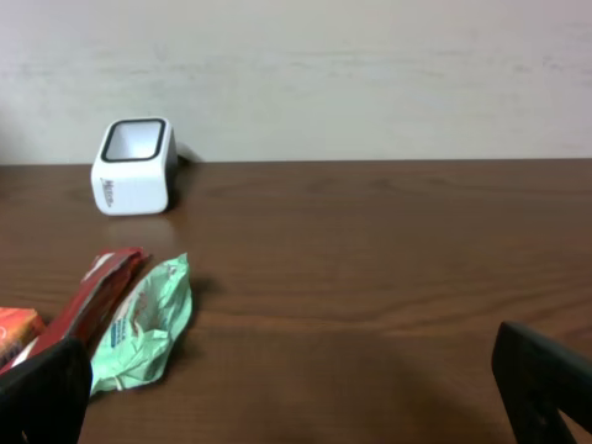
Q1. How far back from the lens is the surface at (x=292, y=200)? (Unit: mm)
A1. 503 millimeters.

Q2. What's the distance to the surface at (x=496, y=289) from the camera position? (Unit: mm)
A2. 355 millimeters.

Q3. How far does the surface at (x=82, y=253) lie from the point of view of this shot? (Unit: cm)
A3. 41.9 centimeters.

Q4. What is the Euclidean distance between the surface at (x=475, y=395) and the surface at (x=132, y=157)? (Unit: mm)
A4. 425 millimeters.

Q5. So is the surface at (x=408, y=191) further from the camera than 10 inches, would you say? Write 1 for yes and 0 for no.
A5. 1

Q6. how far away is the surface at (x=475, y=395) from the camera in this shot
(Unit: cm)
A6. 26.8 centimeters.

